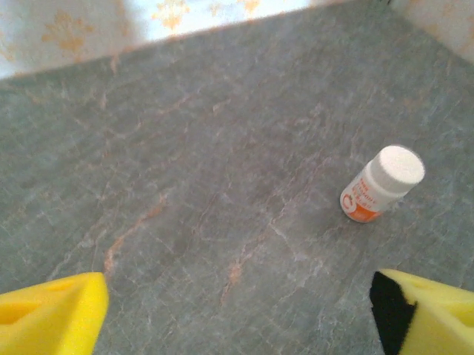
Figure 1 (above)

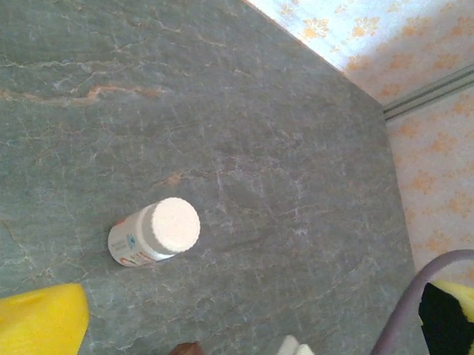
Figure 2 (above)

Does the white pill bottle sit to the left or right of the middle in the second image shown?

Left.

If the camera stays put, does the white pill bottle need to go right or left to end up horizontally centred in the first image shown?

Left.

